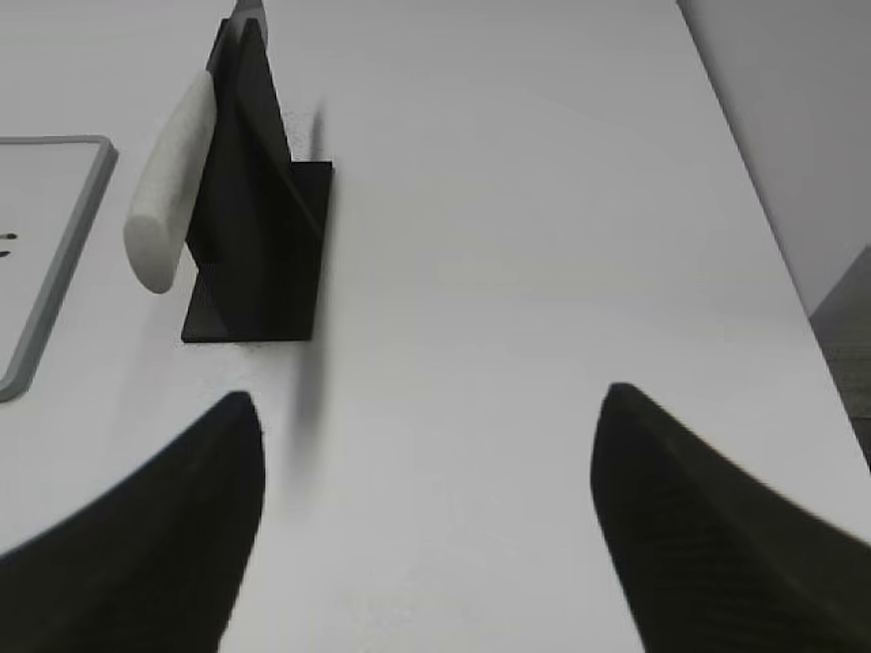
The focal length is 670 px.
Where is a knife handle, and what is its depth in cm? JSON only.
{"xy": [165, 197], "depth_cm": 28.4}
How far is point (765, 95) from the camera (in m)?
0.486
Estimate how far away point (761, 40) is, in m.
0.492
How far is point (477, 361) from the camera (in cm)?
41.1
